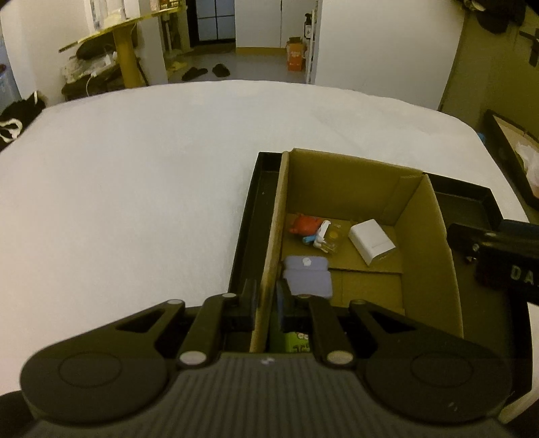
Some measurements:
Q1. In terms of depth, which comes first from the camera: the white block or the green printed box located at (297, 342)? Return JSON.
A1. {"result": "green printed box"}

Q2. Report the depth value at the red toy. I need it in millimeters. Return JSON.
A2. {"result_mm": 250}

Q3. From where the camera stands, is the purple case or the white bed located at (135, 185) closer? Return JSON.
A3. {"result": "purple case"}

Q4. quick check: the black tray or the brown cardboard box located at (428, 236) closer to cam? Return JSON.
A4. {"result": "brown cardboard box"}

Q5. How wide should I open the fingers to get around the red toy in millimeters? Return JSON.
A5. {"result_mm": 28}

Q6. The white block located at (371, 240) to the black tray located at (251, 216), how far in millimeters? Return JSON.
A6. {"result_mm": 137}

